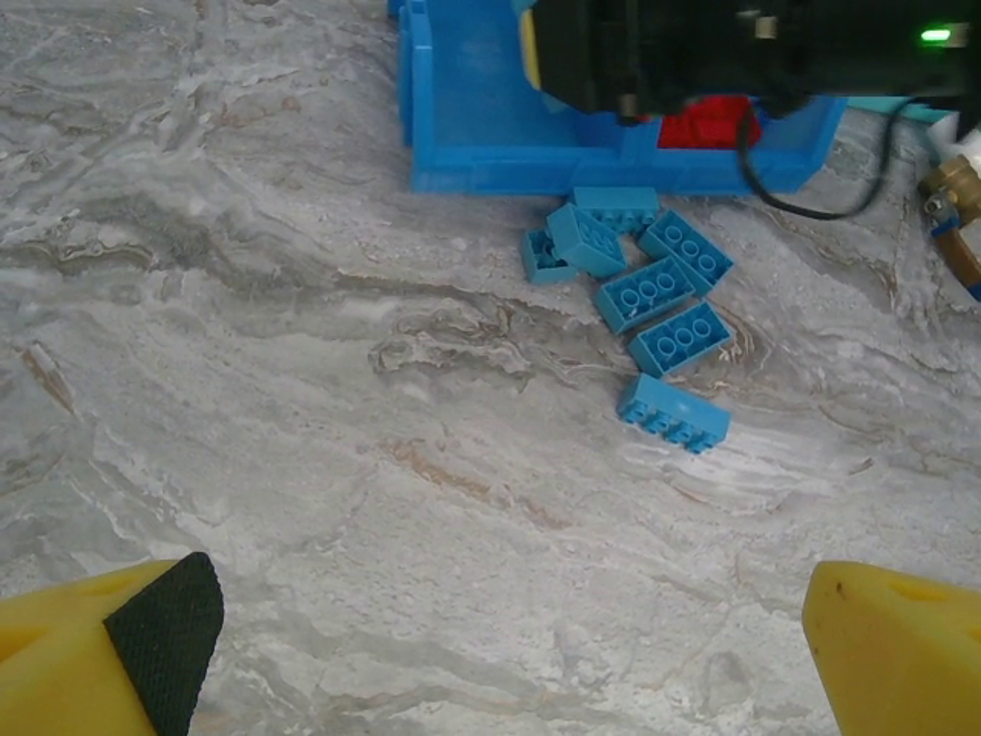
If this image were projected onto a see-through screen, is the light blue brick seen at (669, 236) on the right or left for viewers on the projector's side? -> right
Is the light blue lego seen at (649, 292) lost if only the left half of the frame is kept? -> yes
